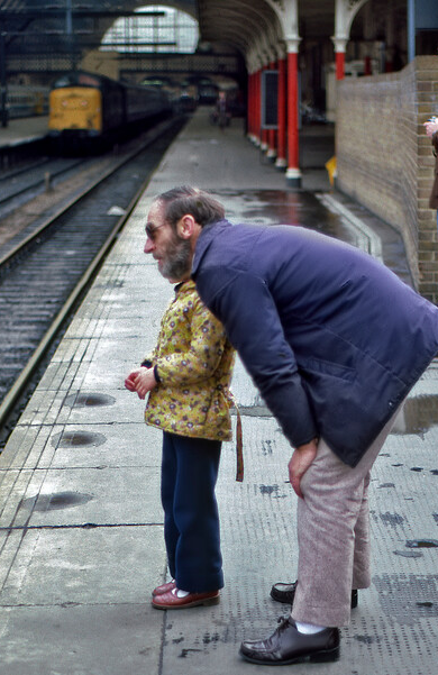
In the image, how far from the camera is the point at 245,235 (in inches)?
126

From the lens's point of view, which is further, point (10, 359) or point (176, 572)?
point (10, 359)

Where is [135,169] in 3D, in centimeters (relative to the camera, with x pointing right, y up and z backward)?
(-253, 509, -3575)

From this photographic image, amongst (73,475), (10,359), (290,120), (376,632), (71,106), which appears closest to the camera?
(376,632)

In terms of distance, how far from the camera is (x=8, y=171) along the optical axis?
36.0 meters

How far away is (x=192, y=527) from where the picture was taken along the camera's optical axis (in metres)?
3.70

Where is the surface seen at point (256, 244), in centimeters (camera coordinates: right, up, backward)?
(10, 25, -316)

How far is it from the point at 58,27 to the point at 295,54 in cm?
5218

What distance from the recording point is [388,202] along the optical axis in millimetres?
13918

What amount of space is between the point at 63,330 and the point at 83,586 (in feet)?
22.2

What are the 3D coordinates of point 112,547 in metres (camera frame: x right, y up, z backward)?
(-0.39, -0.76, -4.31)

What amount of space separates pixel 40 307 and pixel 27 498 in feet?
24.2

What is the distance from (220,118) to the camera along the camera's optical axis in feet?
184

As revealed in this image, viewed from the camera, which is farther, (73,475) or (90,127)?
(90,127)

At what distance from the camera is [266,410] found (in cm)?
631

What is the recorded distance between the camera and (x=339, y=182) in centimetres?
2085

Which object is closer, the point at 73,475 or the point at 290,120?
the point at 73,475

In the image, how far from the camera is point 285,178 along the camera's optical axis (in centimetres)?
2325

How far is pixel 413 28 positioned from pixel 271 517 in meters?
7.74

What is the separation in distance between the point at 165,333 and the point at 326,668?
1.09 m

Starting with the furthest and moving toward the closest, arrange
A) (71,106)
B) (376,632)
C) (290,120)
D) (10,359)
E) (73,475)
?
(71,106)
(290,120)
(10,359)
(73,475)
(376,632)

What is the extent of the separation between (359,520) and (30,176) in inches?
1204

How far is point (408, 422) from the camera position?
5.93m
